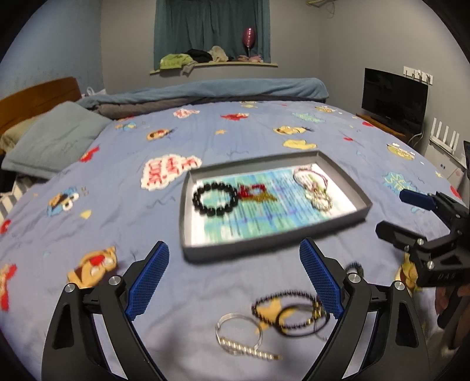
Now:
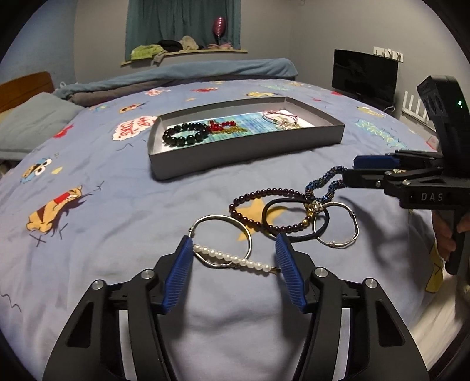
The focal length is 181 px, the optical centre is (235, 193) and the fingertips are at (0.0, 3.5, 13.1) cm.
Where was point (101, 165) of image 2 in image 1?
[132, 221]
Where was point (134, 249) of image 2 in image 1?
[178, 341]
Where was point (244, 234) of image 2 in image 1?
[259, 330]
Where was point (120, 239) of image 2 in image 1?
[165, 327]
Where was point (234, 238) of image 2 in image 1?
[251, 332]
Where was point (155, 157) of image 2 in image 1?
[189, 249]
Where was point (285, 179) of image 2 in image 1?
[304, 278]
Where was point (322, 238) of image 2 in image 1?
[319, 334]
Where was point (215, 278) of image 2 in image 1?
[235, 361]
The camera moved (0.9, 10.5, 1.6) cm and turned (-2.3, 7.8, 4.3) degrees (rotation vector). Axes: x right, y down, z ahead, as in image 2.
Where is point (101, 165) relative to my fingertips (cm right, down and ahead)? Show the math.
Match in image 1: (132, 221)
Lens distortion: too large to triangulate
Estimated depth ≈ 23.5 cm
Right of the camera ≈ -21.9 cm
Down from the camera ≈ -4.6 cm
Offset = (right, down, depth) - fingertips = (-21.9, -4.6, 23.5) - (0.0, 3.5, 13.1) = (-21.9, -8.1, 10.4) cm
Between the fingers? no
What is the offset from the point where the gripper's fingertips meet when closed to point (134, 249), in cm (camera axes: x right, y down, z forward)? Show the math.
Match in image 1: (178, 341)
Lens distortion: too large to triangulate
Estimated depth ≈ 11.8 cm
Right of the camera ≈ -7.6 cm
Down from the camera ≈ 4.3 cm
Offset = (right, down, depth) - fingertips = (-7.6, 4.3, 11.8) - (0.0, 3.5, 13.1) = (-7.6, 0.8, -1.3) cm
Between the fingers? no
